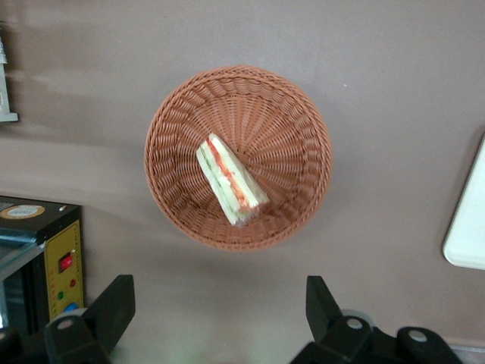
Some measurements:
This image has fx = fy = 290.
With the gripper opened to 58cm, will the basket at [167, 114] fit between the fingers?
(A) Yes
(B) No
-> (A)
Which would the camera see as farther away: the tray at [469, 228] or the basket at [167, 114]?
(A) the basket
(B) the tray
-> (B)
What's the camera depth reading for the sandwich at [231, 181]?
(A) 68.8cm
(B) 182.8cm
(C) 42.2cm
(D) 112.1cm
-> (C)
